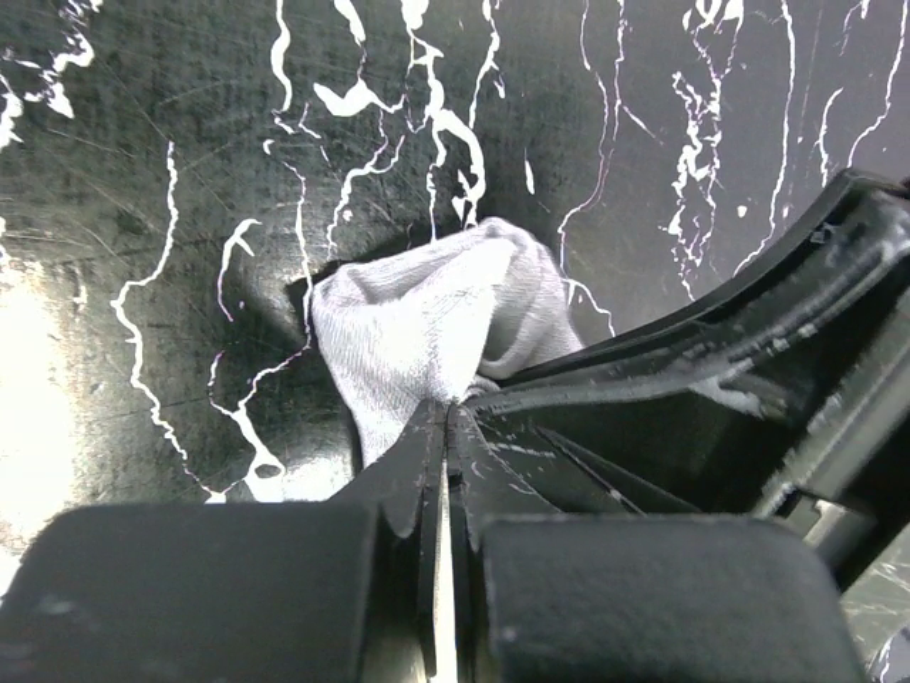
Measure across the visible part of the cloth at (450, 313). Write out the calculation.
Actual size ≈ 7.3 cm
Edge pixels: (332, 378), (553, 257)
Size in pixels = √((553 − 332)² + (378 − 257)²) = 252 px
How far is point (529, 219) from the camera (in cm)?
18.2
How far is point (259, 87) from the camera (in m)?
0.141
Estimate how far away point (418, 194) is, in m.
0.164
